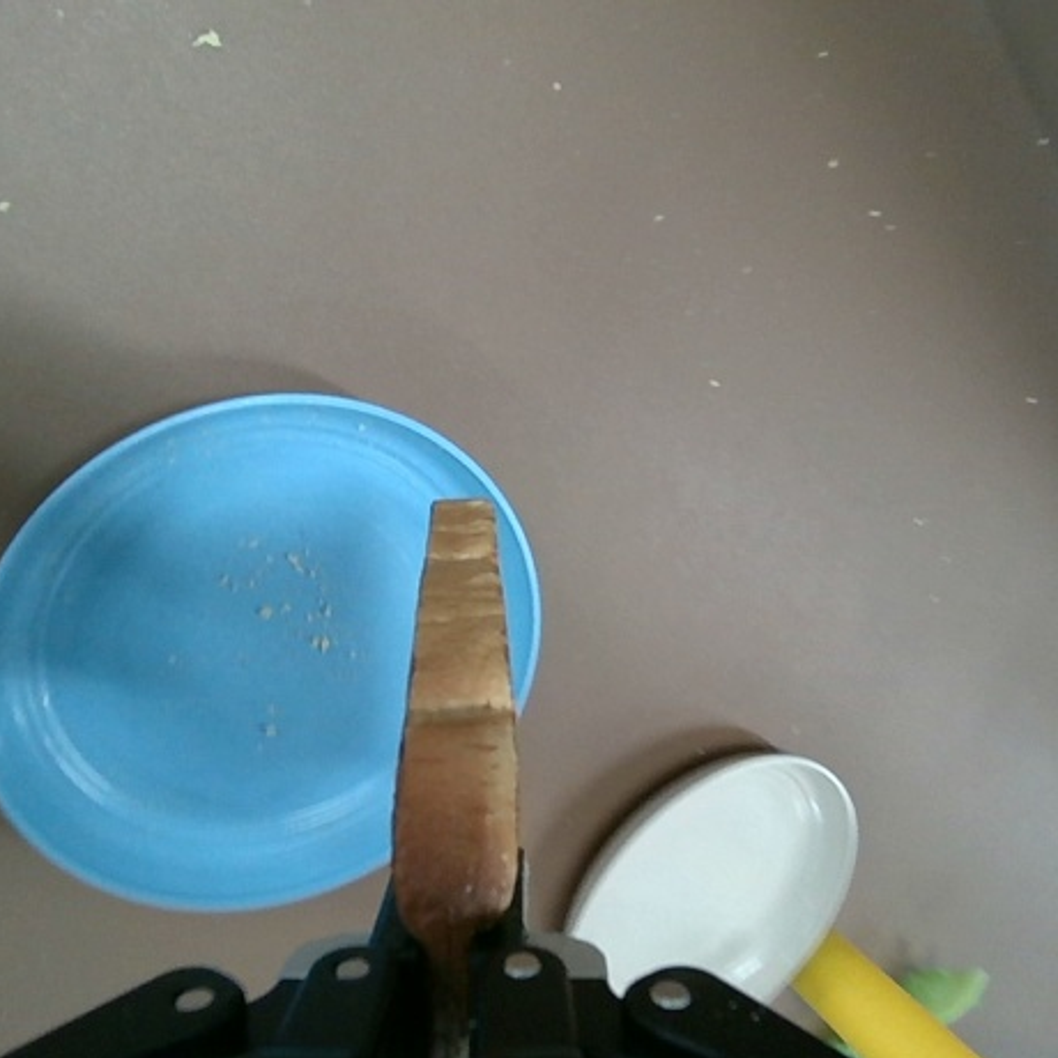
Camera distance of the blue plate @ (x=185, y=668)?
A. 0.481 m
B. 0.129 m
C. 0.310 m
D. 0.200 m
C
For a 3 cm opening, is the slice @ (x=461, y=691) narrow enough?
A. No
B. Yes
B
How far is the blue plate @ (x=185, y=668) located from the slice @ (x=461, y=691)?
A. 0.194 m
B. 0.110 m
A
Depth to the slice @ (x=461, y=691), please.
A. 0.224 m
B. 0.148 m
B
